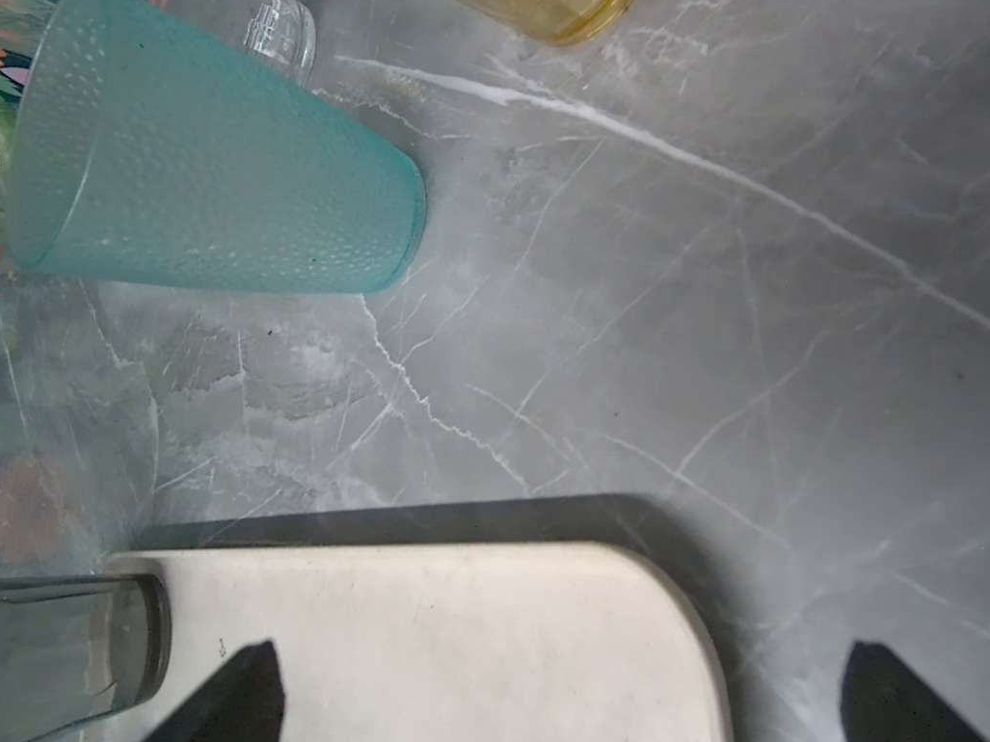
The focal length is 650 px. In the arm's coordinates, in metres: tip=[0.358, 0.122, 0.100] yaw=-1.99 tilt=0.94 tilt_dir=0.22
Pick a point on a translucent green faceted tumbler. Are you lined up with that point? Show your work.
Translucent green faceted tumbler: pixel (189, 172)
Spot straight below the gripper: (766, 594)
Gap right in the picture ≈ -0.116 m
Gap up in the picture ≈ 0.103 m
Picture right, in the arm's axes = (cos(yaw), sin(yaw)) = (cos(-1.99), sin(-1.99)) = (-0.407, -0.913)
Picture up, in the arm's axes = (-sin(yaw), cos(yaw)) = (0.913, -0.407)
Move = gap right × picture right + gap up × picture up = -0.116 × (-0.407, -0.913) + 0.103 × (0.913, -0.407) = (0.141, 0.064) m
New position = tip + move = (0.358, 0.122) + (0.141, 0.064) = (0.499, 0.186) m
Length of the move = √(0.141² + 0.064²) = 0.155 m
Lined up (within 0.02 m)? 0.155 ≥ 0.02, so no
